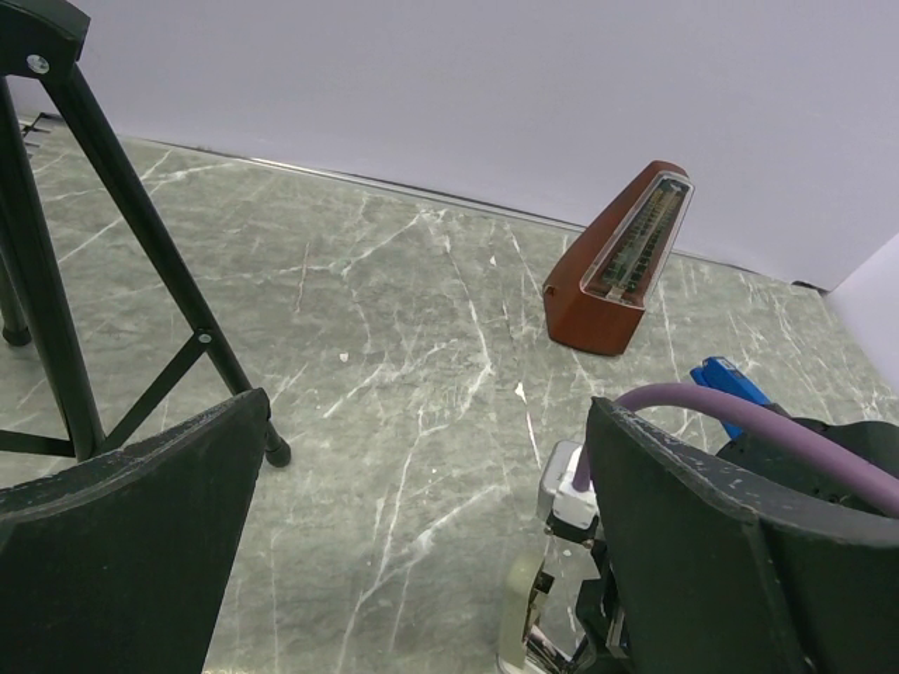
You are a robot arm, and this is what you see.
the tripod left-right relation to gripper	Left.
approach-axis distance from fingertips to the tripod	102 millimeters.
